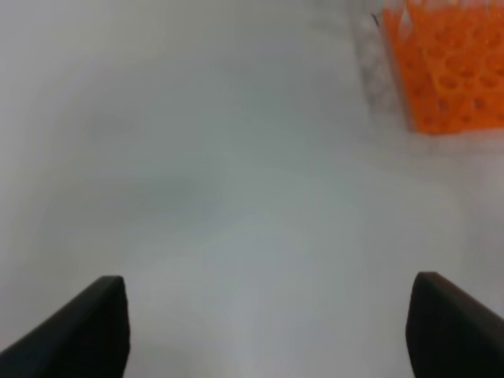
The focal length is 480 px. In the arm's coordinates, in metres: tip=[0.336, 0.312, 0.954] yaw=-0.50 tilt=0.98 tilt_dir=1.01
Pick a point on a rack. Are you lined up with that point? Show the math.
Rack: at (457, 71)
Where the gripper would land if lowered vertically: below the image
Offset right in the image ≈ 0.188 m
Offset up in the image ≈ 0.273 m
Image right, in the arm's axes = (cos(yaw), sin(yaw)) = (cos(-0.50), sin(-0.50)) = (0.878, -0.479)
Image up, in the arm's axes = (-sin(yaw), cos(yaw)) = (0.479, 0.878)
Move = offset right · image right + offset up · image up = 0.188 · (0.878, -0.479) + 0.273 · (0.479, 0.878) = (0.296, 0.150) m
New position = tip + move = (0.336, 0.312) + (0.296, 0.150) = (0.632, 0.462) m
Length of the move = √(0.296² + 0.150²) = 0.332 m
Lined up (within 0.02 m)? 0.332 ≥ 0.02, so no
